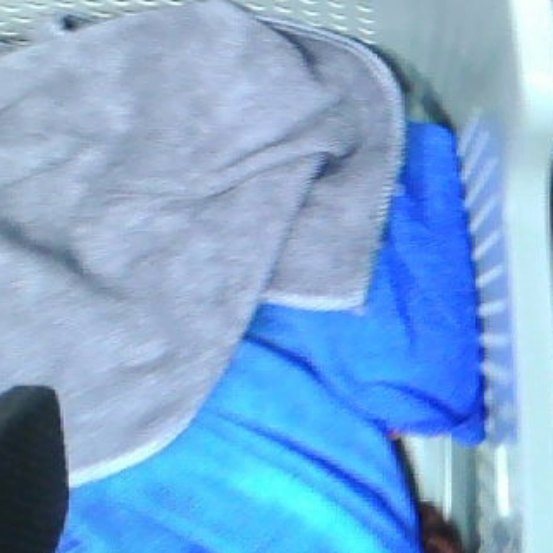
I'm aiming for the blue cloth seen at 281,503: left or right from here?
For the blue cloth seen at 281,503, it's left.
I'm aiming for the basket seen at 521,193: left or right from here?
For the basket seen at 521,193, it's right.
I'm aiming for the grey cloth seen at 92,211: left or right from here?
For the grey cloth seen at 92,211, it's left.
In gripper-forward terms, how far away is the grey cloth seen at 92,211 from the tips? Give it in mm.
About 221 mm.
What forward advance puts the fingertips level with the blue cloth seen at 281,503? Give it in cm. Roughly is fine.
Close to 16 cm.
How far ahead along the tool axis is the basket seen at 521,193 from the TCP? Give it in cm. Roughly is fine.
11 cm.
